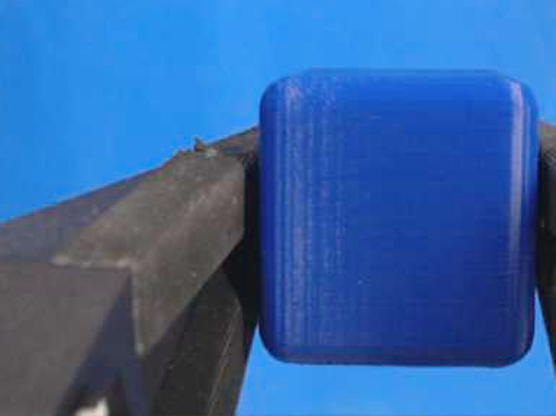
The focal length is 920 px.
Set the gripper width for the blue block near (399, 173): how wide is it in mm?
Roughly 38 millimeters.
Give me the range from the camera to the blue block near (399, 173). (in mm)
That's 126 millimeters.
